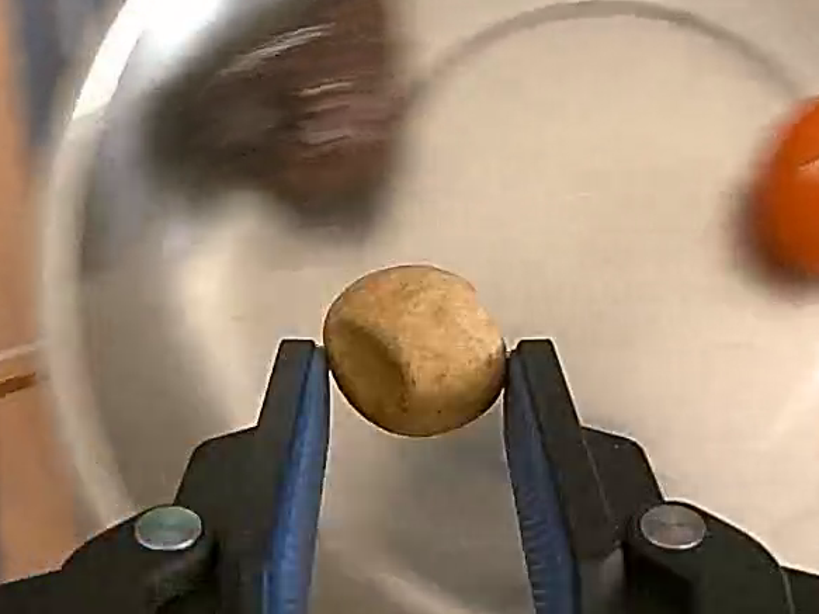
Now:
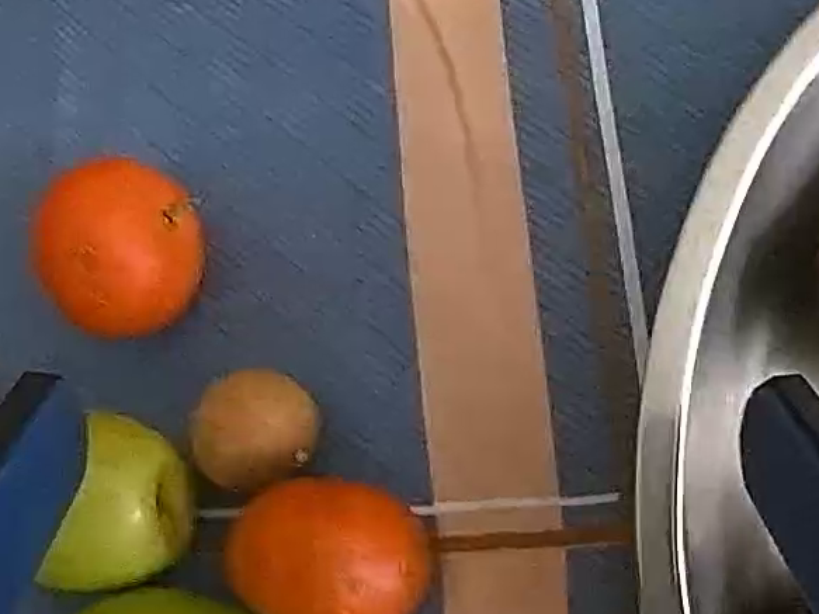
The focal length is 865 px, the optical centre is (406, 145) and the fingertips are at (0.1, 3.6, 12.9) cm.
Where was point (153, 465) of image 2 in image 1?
out of view
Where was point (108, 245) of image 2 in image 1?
out of view
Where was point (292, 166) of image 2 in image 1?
out of view
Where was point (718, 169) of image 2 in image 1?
[89, 47]
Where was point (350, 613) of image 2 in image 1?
out of view
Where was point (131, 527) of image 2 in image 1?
out of view
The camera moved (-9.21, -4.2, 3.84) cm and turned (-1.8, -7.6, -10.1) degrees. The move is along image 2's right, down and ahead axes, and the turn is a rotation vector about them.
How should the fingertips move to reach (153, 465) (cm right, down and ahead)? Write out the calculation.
Same point in image 1: out of view, so can't triangulate
Depth ≈ 15.1 cm
Right of the camera ≈ -4.8 cm
Down from the camera ≈ 6.1 cm
From the fingertips = (right, down, depth) - fingertips = (-4.8, 6.1, 15.1) - (0.1, 3.6, 12.9) = (-4.9, 2.5, 2.2) cm
Between the fingers? no
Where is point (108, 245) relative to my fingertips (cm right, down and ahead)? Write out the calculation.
Same point in image 1: out of view, so can't triangulate
Depth ≈ 16.3 cm
Right of the camera ≈ -5.9 cm
Down from the camera ≈ 2.0 cm
From the fingertips = (right, down, depth) - fingertips = (-5.9, 2.0, 16.3) - (0.1, 3.6, 12.9) = (-6.0, -1.6, 3.4) cm
Between the fingers? no
